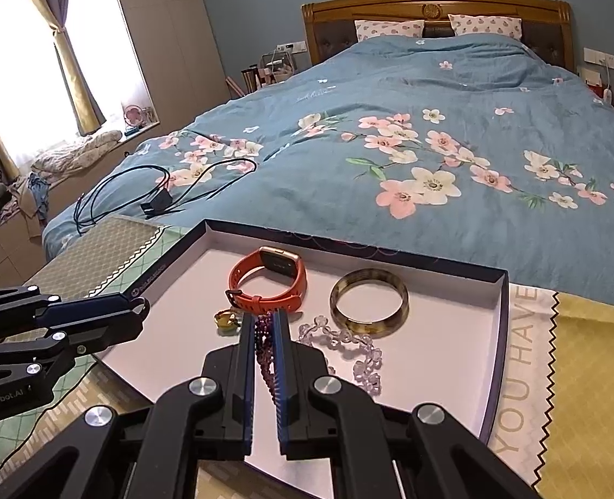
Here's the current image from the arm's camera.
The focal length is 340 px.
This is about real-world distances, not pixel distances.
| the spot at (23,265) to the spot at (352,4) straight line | 268 centimeters |
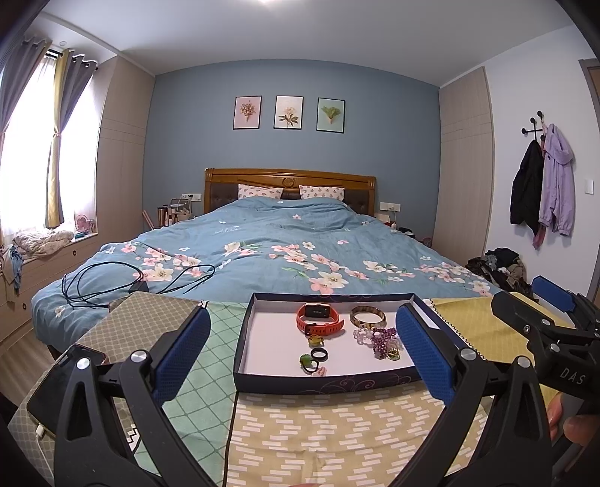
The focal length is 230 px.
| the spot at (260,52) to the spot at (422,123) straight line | 205 centimeters |
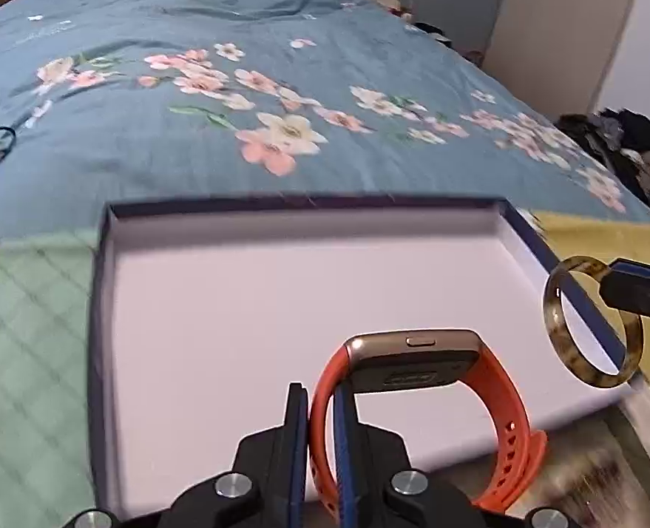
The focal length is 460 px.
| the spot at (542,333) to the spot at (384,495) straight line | 25 centimeters |
